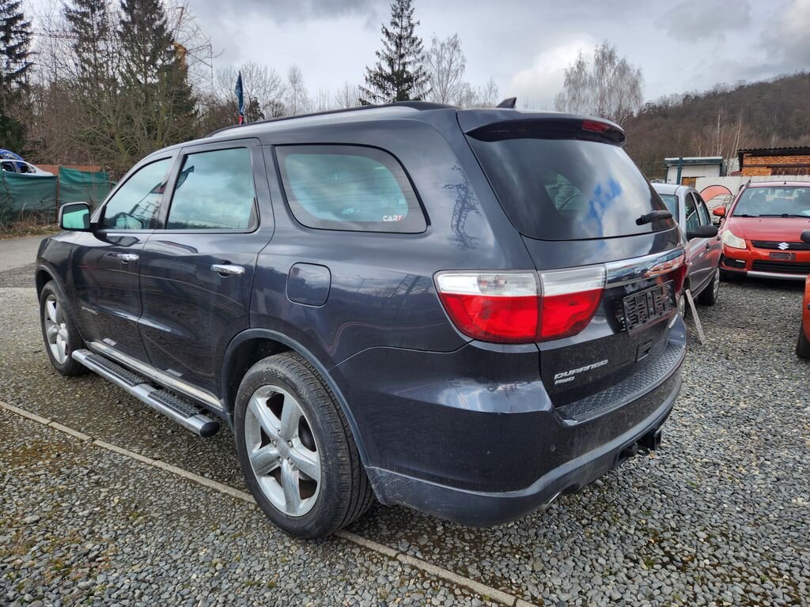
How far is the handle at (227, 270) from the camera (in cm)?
234.7
